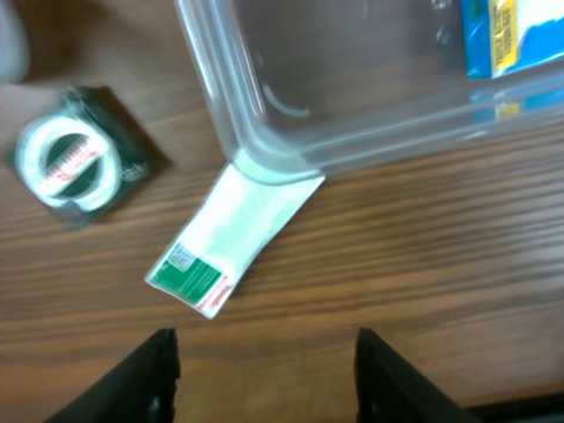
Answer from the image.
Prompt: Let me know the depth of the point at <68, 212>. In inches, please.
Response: 8.9

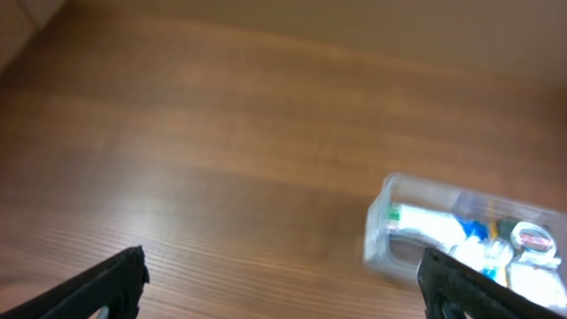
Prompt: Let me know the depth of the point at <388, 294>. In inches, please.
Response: 16.7

